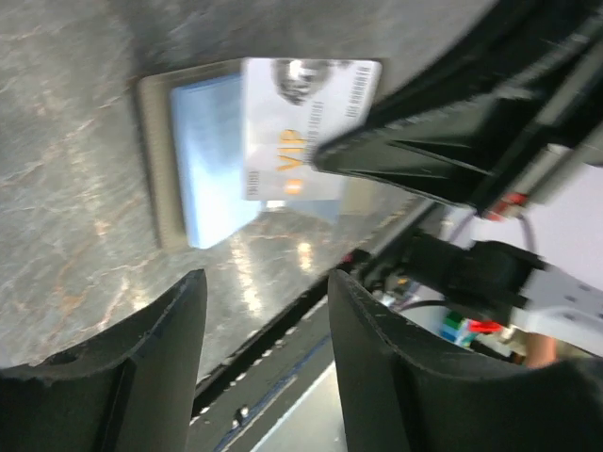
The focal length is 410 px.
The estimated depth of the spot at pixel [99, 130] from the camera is 19 cm.
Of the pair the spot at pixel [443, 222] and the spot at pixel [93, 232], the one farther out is the spot at pixel [443, 222].
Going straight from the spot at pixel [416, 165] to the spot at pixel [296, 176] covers 6 cm.
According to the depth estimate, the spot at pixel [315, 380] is 48 cm from the camera.
